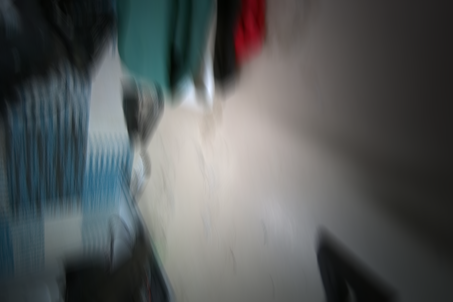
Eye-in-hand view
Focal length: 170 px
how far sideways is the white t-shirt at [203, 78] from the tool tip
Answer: left 28 millimetres
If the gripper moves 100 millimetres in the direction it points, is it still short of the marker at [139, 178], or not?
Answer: yes
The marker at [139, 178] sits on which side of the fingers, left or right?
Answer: left
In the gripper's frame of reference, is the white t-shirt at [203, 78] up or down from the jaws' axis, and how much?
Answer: up 70 millimetres
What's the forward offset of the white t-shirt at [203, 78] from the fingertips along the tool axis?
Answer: about 124 millimetres
